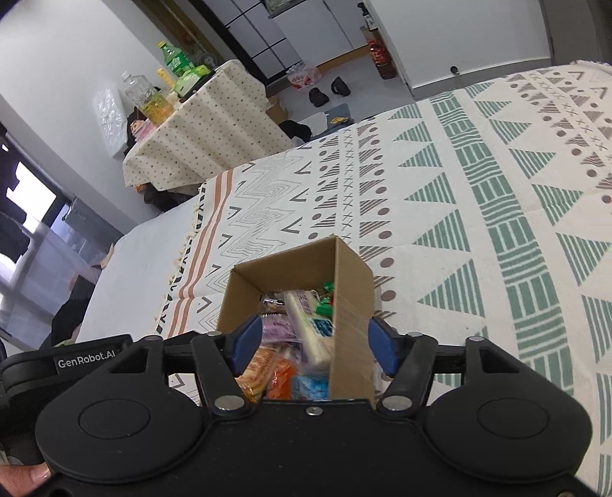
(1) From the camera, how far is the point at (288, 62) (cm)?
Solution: 270.7 cm
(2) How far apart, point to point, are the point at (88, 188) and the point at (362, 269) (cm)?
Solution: 170.5 cm
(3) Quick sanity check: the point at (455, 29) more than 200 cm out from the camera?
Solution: no
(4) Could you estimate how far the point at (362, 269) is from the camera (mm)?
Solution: 296 mm
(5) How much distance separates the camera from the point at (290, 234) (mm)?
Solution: 498 mm
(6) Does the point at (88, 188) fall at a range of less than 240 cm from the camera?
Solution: yes
